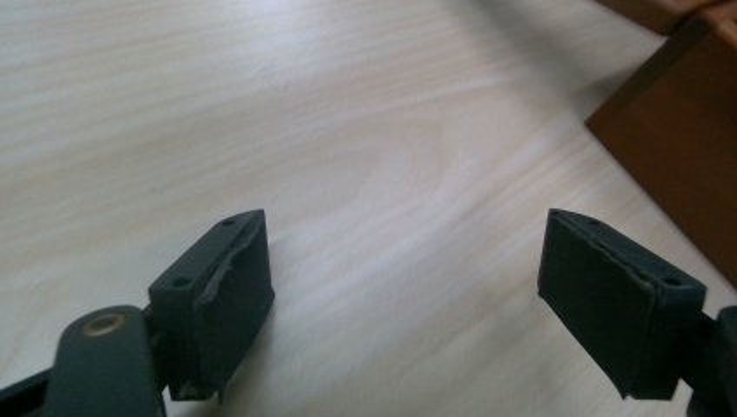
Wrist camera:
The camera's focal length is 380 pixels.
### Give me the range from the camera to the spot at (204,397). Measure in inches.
2.6

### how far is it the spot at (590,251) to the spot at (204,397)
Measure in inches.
3.1

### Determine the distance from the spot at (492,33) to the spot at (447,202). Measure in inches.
3.8

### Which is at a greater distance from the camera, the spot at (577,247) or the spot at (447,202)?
spot at (447,202)

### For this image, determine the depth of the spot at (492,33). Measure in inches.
6.9

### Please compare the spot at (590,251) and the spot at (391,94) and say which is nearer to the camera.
spot at (590,251)

